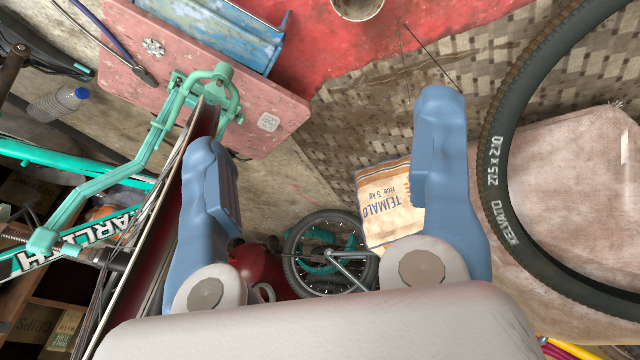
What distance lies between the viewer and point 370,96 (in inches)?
29.66

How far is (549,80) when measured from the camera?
64.4 cm

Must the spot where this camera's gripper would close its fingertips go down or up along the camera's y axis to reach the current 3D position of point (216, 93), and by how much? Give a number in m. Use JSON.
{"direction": "up", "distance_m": 0.102}

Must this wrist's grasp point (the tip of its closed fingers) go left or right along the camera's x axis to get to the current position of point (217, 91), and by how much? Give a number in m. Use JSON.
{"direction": "left", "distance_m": 0.142}

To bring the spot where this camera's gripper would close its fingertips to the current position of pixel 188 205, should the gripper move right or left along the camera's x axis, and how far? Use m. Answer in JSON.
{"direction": "left", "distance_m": 0.043}

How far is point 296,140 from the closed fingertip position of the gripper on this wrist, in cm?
84.0

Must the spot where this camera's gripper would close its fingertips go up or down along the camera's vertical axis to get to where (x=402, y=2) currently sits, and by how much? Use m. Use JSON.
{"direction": "up", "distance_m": 0.301}

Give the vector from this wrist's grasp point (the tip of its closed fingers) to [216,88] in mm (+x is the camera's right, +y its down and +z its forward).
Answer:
(-143, -109, 303)

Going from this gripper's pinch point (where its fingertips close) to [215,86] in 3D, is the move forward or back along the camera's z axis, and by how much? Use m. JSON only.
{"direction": "forward", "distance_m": 0.302}

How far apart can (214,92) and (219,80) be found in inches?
0.76

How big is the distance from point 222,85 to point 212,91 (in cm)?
1.8

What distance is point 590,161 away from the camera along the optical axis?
63.1 cm

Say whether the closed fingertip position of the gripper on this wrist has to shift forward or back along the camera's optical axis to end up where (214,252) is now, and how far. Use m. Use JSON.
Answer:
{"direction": "back", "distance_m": 0.034}

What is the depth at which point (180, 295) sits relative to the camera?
75 millimetres

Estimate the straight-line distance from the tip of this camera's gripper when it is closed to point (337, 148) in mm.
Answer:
841

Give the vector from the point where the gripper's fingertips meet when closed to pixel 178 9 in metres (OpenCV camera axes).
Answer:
(-0.244, -0.277, 0.408)

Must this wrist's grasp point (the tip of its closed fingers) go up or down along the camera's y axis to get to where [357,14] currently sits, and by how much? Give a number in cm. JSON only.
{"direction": "up", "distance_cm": 27.1}

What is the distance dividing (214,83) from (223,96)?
0.067 ft

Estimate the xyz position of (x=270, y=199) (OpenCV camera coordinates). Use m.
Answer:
(-0.219, 0.086, 1.356)

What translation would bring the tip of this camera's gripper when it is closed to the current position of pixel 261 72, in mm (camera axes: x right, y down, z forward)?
(-118, -201, 502)
